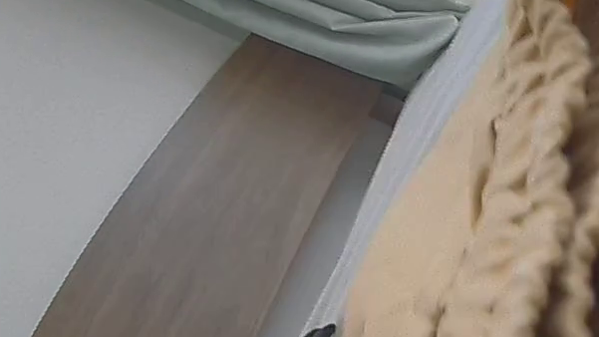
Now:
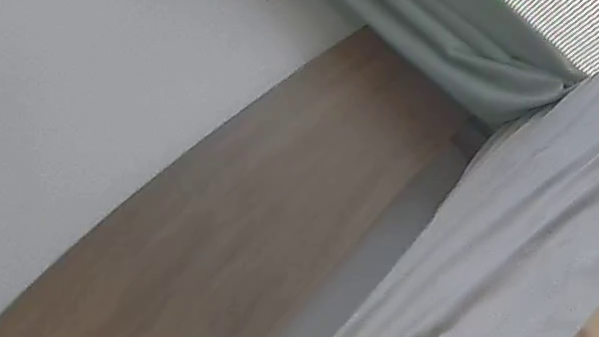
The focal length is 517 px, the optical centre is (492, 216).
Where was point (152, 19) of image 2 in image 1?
[40, 105]
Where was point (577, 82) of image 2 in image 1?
[467, 10]
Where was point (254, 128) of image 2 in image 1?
[165, 171]
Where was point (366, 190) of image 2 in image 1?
[295, 193]
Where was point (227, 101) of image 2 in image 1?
[133, 156]
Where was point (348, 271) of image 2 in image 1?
[301, 279]
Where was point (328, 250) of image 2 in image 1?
[274, 265]
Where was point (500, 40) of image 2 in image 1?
out of view
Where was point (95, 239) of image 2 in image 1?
[44, 333]
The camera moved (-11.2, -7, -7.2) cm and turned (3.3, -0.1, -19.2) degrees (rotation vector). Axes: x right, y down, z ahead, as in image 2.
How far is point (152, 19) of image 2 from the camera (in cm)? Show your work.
In image 1: (40, 105)
Lens distortion: too large to triangulate
Depth: about 105.0 cm
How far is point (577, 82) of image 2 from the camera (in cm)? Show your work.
In image 1: (467, 10)
Lens distortion: too large to triangulate
Depth: about 125.0 cm
